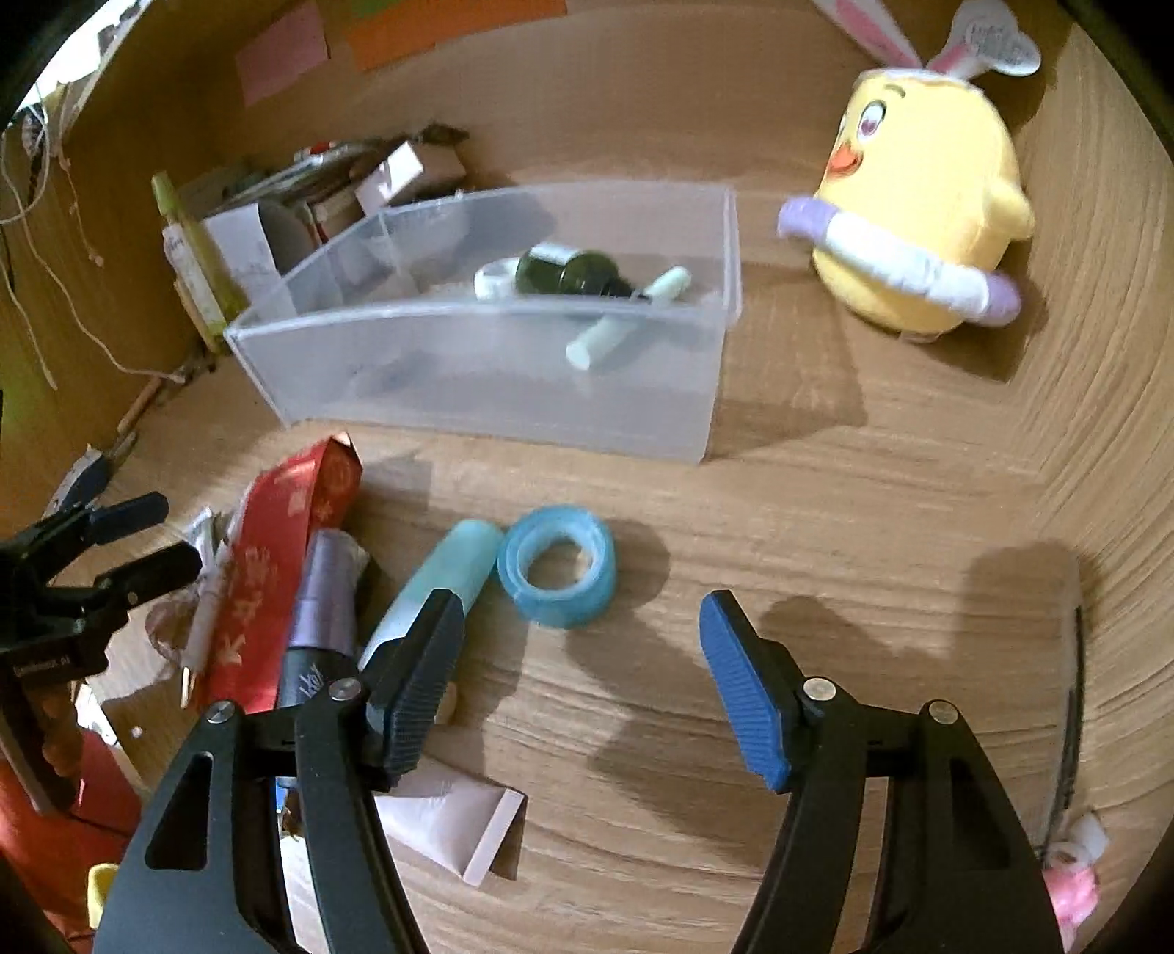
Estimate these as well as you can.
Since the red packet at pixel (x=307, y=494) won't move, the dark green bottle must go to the left in the image to meet it.
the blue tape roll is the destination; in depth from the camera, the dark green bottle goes closer
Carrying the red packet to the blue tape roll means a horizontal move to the right in the frame.
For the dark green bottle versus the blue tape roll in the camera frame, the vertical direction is up.
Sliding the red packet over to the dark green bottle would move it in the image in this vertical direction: up.
